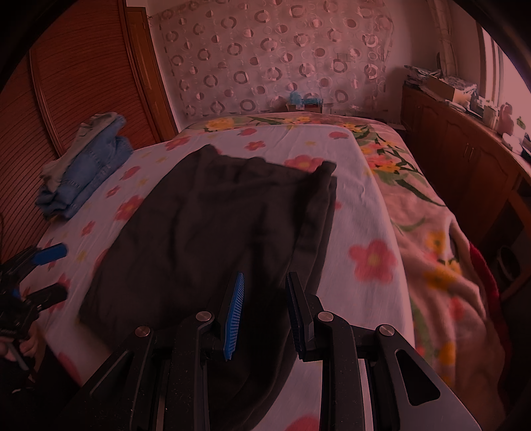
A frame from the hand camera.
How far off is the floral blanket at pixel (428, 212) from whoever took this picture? 49.8 centimetres
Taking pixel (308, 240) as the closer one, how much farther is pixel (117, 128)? 17.2 centimetres
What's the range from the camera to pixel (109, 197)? 29.5 centimetres
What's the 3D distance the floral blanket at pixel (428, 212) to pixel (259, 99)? 179.1 centimetres
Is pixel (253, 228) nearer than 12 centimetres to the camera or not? Nope
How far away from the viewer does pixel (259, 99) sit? 172.0 centimetres
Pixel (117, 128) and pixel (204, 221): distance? 37.0 centimetres
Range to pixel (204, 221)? 19.7 centimetres
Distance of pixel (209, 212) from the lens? 20.5 centimetres
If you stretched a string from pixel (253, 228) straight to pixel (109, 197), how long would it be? 29.4 centimetres
